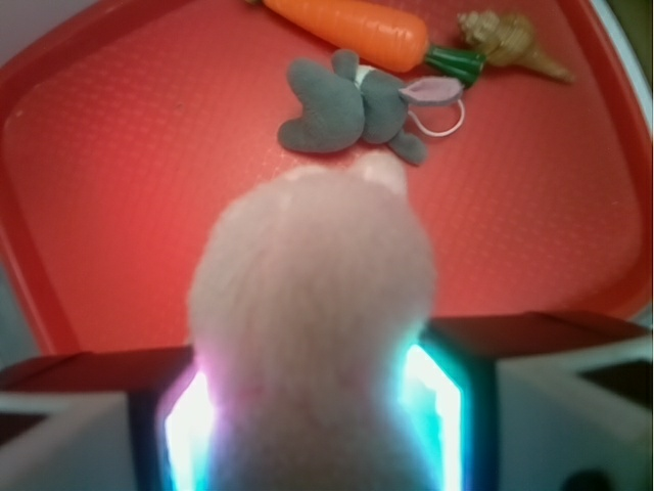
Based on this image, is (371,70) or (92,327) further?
(92,327)

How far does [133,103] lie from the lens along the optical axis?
8.09 inches

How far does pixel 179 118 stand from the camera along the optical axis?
0.205m

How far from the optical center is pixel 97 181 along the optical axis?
0.210m

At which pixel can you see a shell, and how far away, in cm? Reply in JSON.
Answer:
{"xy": [511, 41], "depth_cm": 17.1}

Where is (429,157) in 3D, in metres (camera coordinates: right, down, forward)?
(0.073, -0.057, 0.203)

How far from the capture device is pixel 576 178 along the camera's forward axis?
7.99 inches

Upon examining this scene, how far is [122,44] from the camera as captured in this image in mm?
202

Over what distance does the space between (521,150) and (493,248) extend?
0.063m

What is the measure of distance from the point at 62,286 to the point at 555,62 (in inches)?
13.60

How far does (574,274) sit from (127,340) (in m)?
0.296

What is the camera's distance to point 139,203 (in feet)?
0.691

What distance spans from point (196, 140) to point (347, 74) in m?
0.100

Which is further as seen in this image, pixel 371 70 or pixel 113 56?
pixel 113 56

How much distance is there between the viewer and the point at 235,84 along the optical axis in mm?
203

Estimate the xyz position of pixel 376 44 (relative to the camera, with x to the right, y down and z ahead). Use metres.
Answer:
(0.036, -0.111, 0.177)

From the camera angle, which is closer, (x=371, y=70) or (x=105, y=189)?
(x=371, y=70)

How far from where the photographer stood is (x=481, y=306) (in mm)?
211
